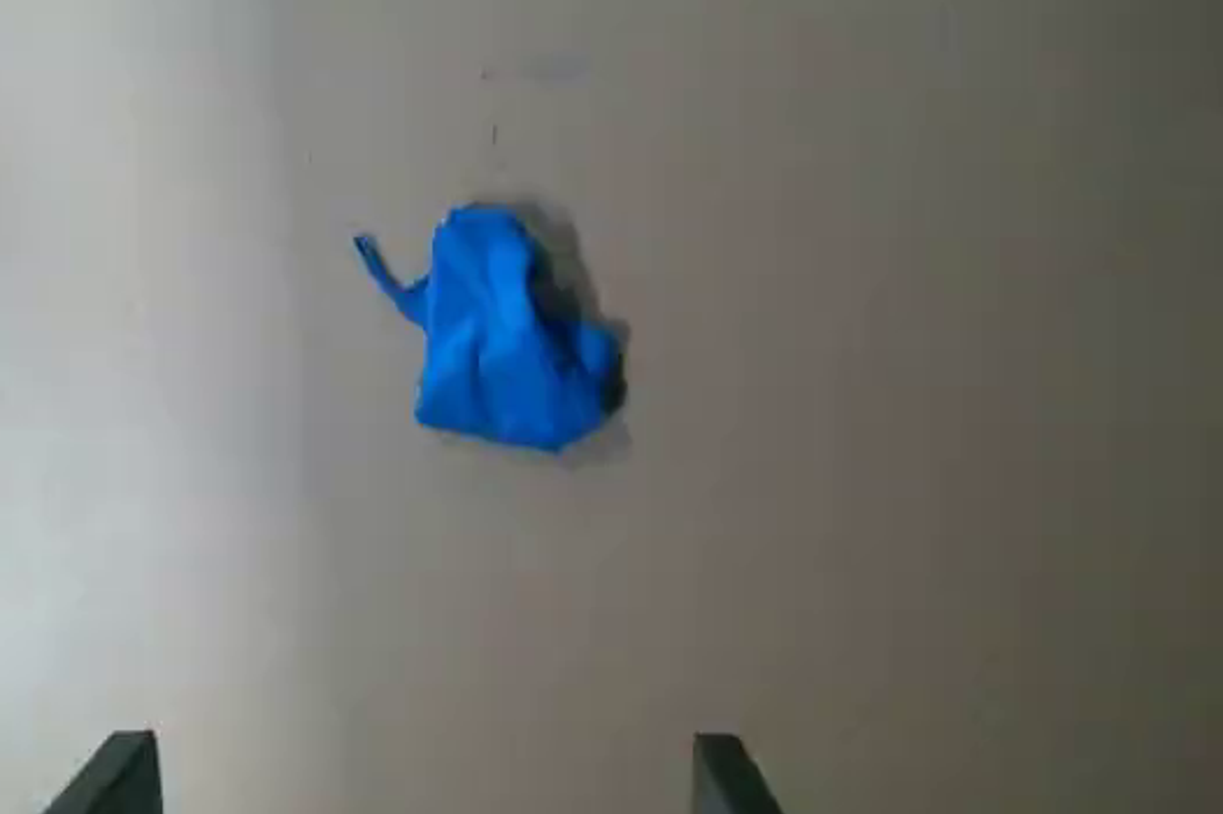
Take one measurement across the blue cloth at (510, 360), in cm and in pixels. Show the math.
Real size: about 15.5 cm
Edges: (457, 209), (540, 446)
Size in the image = sqrt((540 - 457)^2 + (446 - 209)^2) = 251 px
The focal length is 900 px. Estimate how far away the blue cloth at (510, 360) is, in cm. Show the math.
Depth = focal length * real size / size in the image = 900 * 15.5 / 251 = 55.6 cm
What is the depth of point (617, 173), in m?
0.569
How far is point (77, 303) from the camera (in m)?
0.585
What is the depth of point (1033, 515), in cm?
59.5
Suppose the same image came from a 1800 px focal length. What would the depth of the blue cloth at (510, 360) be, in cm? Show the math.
Depth = focal length * real size / size in the image = 1800 * 15.5 / 251 = 111.2 cm
